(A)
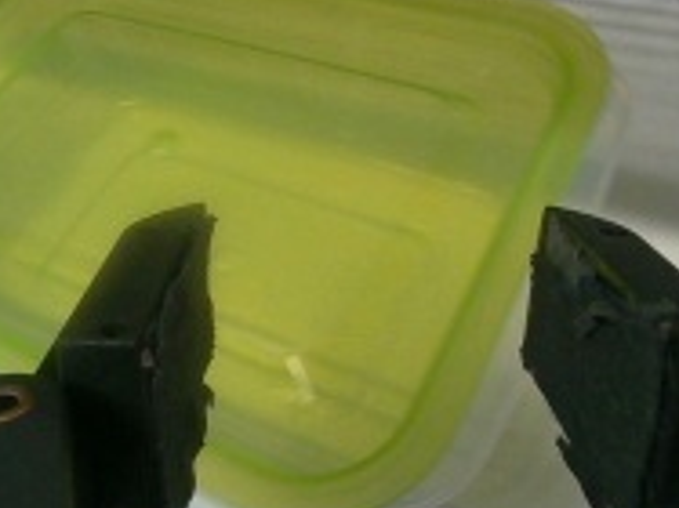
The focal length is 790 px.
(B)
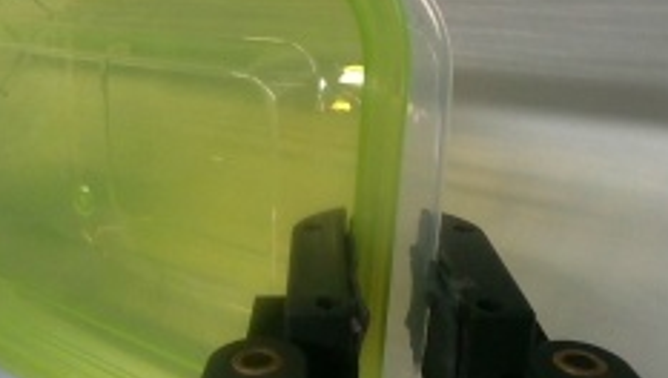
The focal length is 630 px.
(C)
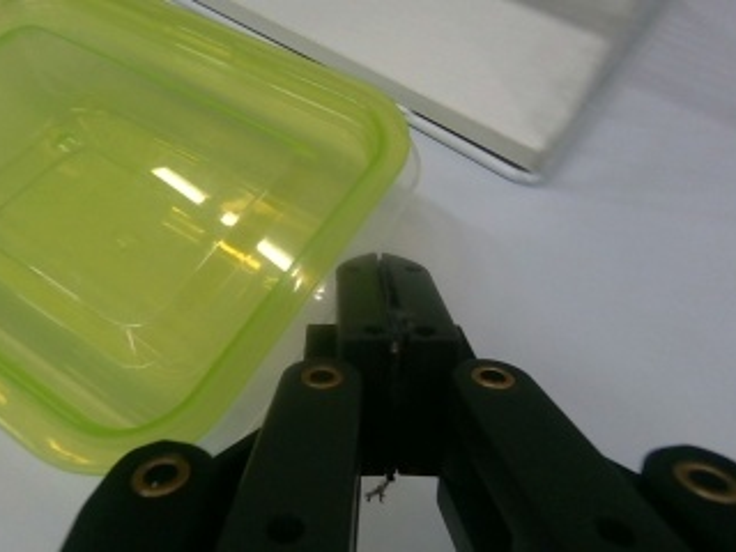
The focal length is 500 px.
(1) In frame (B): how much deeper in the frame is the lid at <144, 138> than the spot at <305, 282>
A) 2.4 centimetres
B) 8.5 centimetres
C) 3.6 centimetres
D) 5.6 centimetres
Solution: B
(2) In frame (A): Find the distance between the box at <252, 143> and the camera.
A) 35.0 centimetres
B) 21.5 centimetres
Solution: B
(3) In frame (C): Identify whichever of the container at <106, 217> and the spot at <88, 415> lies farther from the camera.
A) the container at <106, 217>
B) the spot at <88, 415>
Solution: A
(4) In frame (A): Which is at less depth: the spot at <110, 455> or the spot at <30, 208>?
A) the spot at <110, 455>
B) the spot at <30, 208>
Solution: A
